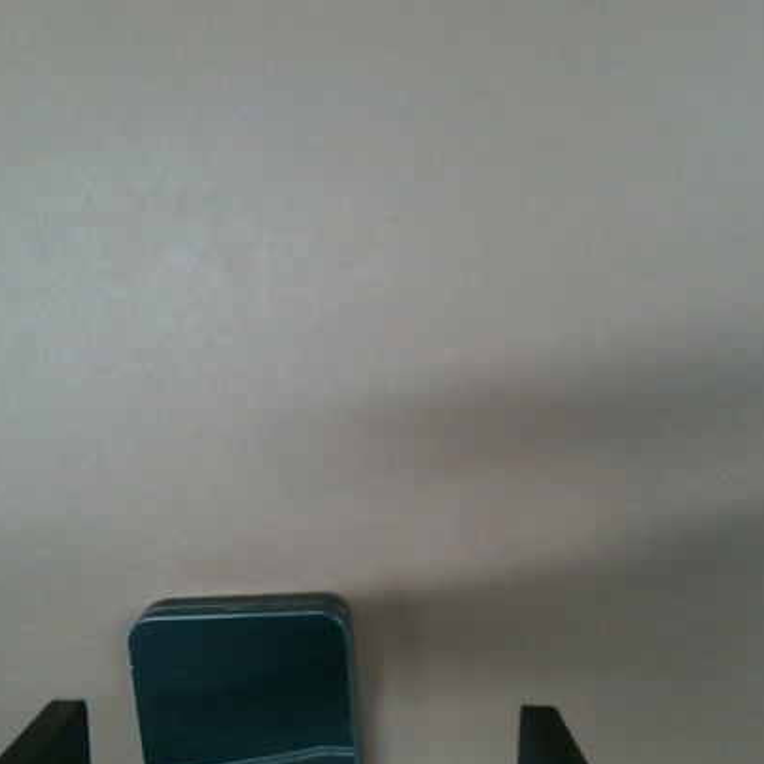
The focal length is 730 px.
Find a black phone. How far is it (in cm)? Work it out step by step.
Location: (250, 717)
Opposite edges: (139, 723), (358, 716)
Apparent size = sqrt((358 - 139)**2 + (723 - 716)**2) = 219 px
True size ~ 7.2 cm
Distance = focal length * true size / apparent size = 730 * 7.2 / 219 = 24.0 cm
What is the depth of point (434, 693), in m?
0.247
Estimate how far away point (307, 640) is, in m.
0.231
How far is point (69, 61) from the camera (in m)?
0.222
